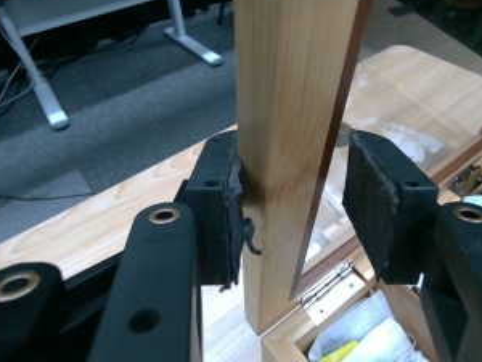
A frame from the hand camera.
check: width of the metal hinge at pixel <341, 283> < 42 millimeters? yes
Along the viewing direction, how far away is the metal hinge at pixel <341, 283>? Depth: 0.195 meters.
